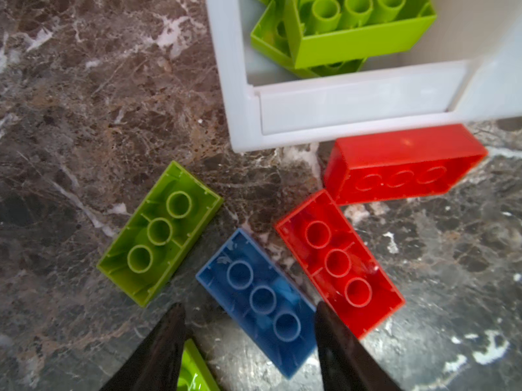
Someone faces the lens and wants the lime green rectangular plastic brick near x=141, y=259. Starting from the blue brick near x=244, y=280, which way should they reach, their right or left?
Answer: right
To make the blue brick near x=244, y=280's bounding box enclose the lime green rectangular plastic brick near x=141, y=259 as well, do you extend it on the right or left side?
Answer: left
